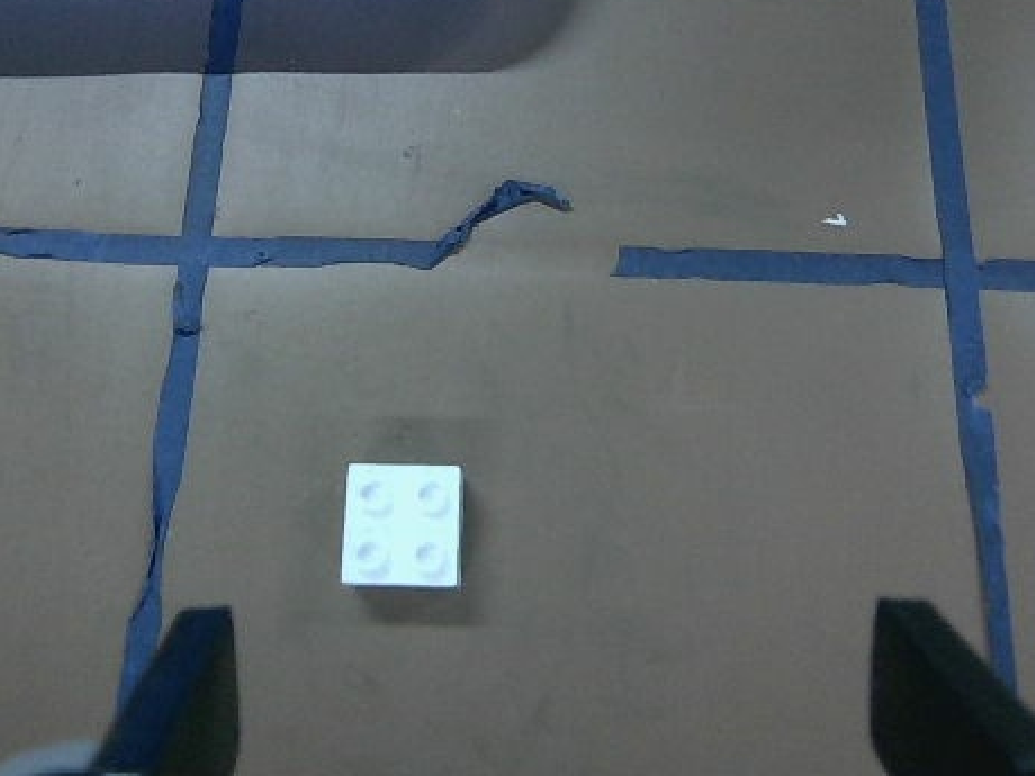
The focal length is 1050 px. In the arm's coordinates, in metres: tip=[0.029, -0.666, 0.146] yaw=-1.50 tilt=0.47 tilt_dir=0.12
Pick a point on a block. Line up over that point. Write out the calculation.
Block: at (403, 507)
Spot straight below the gripper: (533, 640)
Offset right in the image ≈ -0.035 m
Offset up in the image ≈ 0.035 m
Image right, in the arm's axes = (cos(yaw), sin(yaw)) = (cos(-1.50), sin(-1.50)) = (0.071, -0.997)
Image up, in the arm's axes = (-sin(yaw), cos(yaw)) = (0.997, 0.071)
Move = offset right × image right + offset up × image up = -0.035 × (0.071, -0.997) + 0.035 × (0.997, 0.071) = (0.032, 0.037) m
Target = tip + move = (0.029, -0.666) + (0.032, 0.037) = (0.061, -0.629) m
Length of the move = √(0.032² + 0.037²) = 0.049 m
Lined up before the move (within 0.02 m)? 0.049 ≥ 0.02, so no
